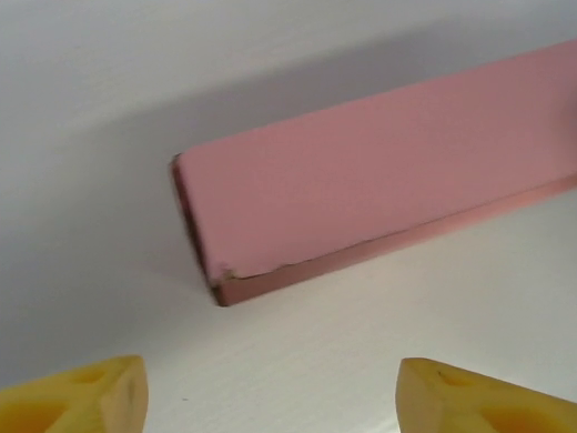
Quick sanity check: the spot at pixel [132, 429] more than 6 centimetres out from the camera?
Yes
Give me the depth of the spot at pixel [436, 63].
24.9 centimetres
the depth at the spot at pixel [432, 311]?
21.7 centimetres
The spot at pixel [235, 56] — depth?
23.5 centimetres
